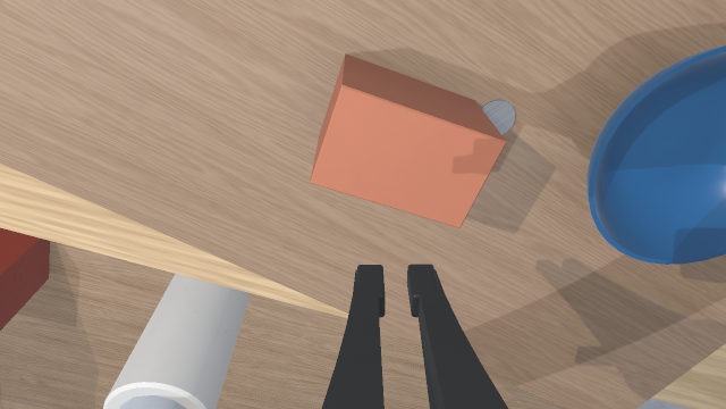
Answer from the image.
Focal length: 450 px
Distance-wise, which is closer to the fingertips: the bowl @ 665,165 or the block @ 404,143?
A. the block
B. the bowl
A
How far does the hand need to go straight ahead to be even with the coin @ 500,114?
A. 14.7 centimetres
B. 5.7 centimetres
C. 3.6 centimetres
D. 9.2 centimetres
A
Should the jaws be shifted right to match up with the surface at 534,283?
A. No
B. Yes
B
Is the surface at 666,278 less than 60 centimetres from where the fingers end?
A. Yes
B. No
A
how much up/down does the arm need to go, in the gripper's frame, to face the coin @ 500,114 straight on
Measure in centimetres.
Up by 1.0 centimetres
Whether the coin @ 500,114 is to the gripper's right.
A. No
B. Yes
B
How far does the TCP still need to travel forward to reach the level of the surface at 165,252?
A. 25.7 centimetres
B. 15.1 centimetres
B
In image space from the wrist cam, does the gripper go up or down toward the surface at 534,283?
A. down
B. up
A
